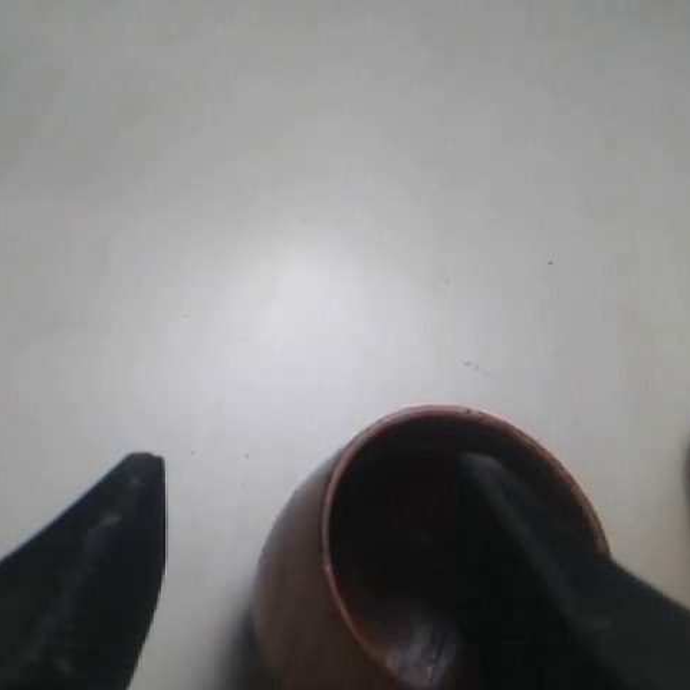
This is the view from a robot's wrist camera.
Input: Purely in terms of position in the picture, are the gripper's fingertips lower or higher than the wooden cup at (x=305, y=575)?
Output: In the picture, the gripper's fingertips appear higher than the wooden cup at (x=305, y=575).
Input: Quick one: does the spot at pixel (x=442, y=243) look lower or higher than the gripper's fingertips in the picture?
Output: The spot at pixel (x=442, y=243) is higher in the picture.
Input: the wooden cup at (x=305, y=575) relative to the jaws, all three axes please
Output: To land the fingertips on the wooden cup at (x=305, y=575), translate the gripper 0.001 metres to the left, 0.031 metres down and 0.020 metres forward.
